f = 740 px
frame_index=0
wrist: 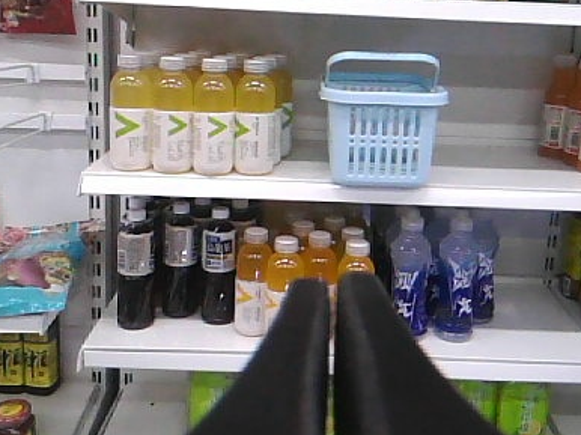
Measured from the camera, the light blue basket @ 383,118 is 1.09 m away.
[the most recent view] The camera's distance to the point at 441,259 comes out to 1.29 m.
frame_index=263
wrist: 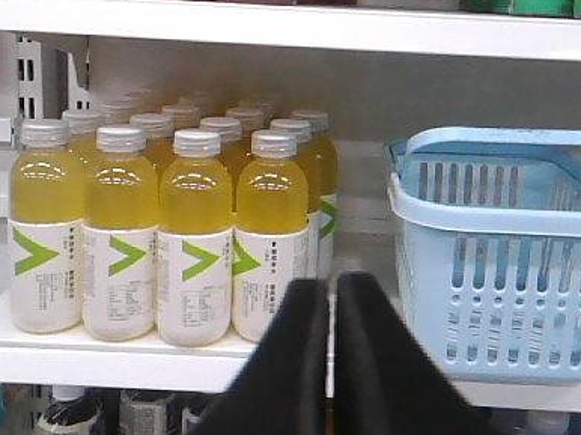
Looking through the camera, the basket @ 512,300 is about 0.58 m away.
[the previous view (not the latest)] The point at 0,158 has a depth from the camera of 1.50 m.
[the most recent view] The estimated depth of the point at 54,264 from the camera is 0.66 m.
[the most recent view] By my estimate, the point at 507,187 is 0.80 m from the camera.
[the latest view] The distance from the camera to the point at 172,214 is 0.63 m.
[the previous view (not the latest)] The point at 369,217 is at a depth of 1.36 m.
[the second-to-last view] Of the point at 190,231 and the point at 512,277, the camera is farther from the point at 512,277.
